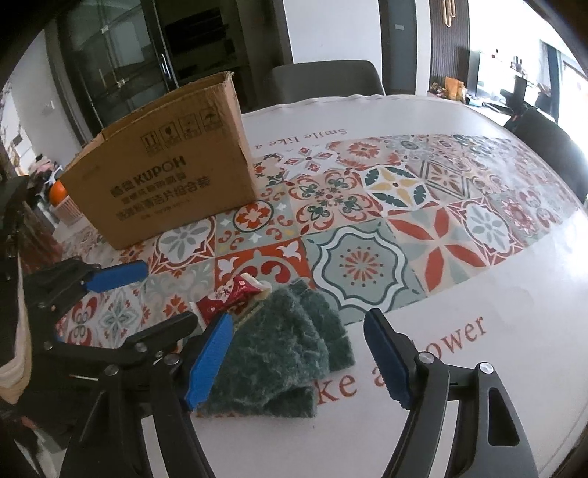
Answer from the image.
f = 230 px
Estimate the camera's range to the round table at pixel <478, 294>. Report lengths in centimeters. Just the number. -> 16.3
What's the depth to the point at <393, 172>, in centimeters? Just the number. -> 28.1
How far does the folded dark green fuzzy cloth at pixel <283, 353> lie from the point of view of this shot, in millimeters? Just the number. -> 132
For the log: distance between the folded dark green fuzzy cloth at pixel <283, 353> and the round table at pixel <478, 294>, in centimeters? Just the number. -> 18.5
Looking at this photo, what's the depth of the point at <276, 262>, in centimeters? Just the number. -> 21.5
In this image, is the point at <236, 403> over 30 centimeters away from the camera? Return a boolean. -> false
